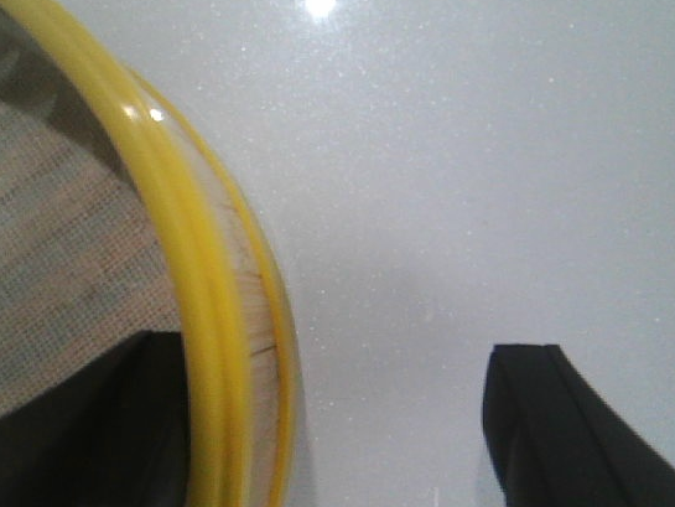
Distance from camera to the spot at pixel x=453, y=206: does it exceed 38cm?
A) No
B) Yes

A)

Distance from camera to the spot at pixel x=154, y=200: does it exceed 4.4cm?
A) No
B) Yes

B)

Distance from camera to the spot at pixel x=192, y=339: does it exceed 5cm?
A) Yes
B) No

A)

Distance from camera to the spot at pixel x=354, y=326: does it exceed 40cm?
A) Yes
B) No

B)

